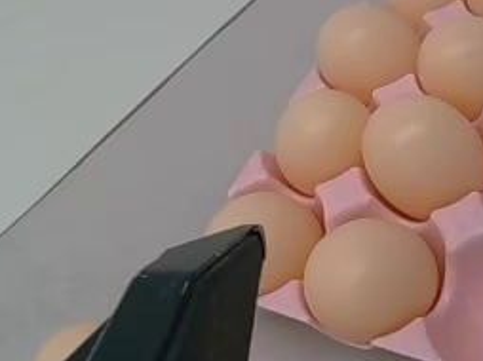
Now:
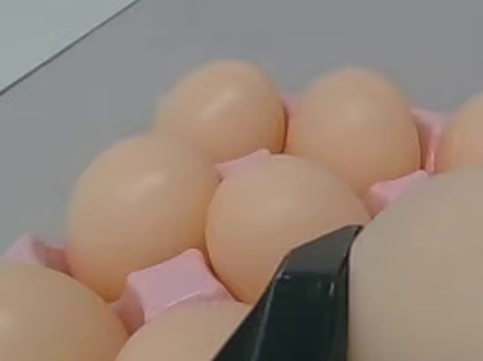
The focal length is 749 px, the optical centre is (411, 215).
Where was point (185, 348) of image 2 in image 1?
[457, 37]
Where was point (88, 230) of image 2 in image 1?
out of view
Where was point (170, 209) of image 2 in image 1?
out of view
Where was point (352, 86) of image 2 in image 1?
out of view
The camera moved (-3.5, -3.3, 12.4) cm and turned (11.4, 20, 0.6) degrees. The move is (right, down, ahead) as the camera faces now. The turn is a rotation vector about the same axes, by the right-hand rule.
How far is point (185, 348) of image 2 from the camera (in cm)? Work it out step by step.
In image 1: (457, 37)
Lens distortion: small
Without the rotation = (457, 37) rotated by (-11.4, -20, -0.6) degrees = (190, 188)
Parallax in y = 188 - 348 = -160 px
Pixels from centre = 188 - 215 = -27 px
Depth = (focal length × move down - pixels from centre × move ahead) / parallax = (749 × (-3.3) - (-27) × 12.4) / (-160) = (-2471.7 - (-334.8)) / (-160) = -2136.9 / (-160) = 13.4 cm
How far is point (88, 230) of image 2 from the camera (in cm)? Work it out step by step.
In image 1: out of view, so can't triangulate
Depth ≈ 17.4 cm
